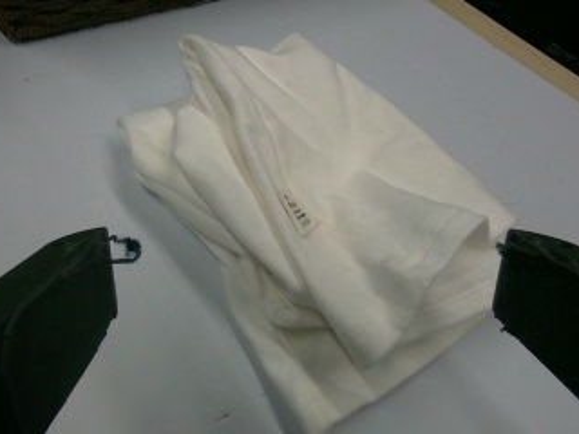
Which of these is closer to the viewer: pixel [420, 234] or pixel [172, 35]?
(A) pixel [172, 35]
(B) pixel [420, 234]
B
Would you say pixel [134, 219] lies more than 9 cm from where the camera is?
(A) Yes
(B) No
A
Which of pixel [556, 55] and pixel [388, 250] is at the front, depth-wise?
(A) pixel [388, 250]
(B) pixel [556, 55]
A
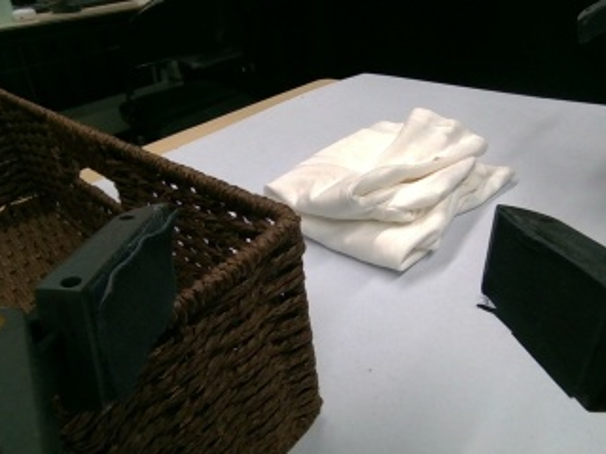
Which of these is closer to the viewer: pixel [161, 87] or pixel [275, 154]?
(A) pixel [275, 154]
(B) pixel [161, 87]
A
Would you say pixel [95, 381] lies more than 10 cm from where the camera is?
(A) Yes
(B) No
B
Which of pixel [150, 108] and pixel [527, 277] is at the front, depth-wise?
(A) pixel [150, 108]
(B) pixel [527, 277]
B
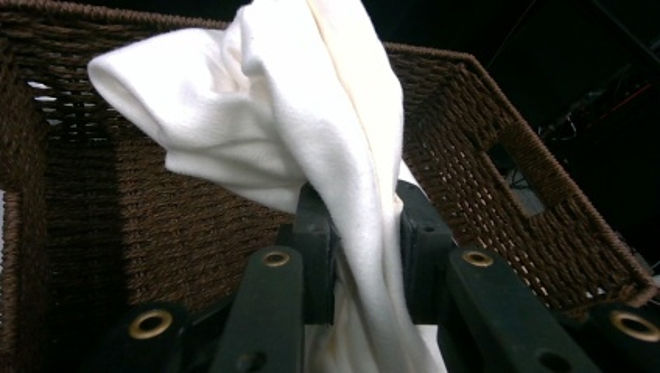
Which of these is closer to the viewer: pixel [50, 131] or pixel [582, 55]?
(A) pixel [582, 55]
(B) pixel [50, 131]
B
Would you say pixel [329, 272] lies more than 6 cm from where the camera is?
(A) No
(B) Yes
B
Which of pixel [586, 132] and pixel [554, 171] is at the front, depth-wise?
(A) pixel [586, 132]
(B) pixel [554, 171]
B
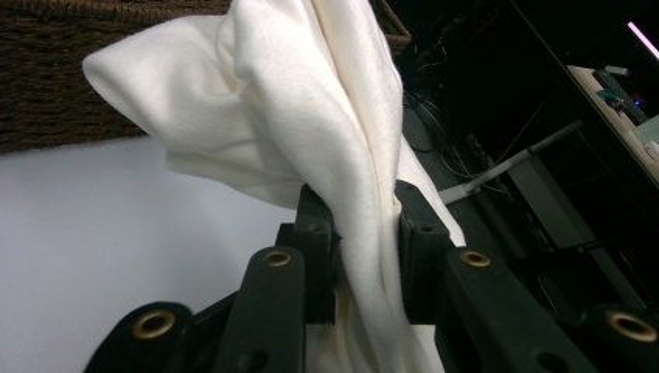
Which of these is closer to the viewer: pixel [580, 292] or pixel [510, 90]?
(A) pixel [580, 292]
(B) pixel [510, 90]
A
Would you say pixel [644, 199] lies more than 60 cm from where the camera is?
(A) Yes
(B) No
A
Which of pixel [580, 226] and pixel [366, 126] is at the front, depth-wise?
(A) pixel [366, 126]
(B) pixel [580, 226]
A
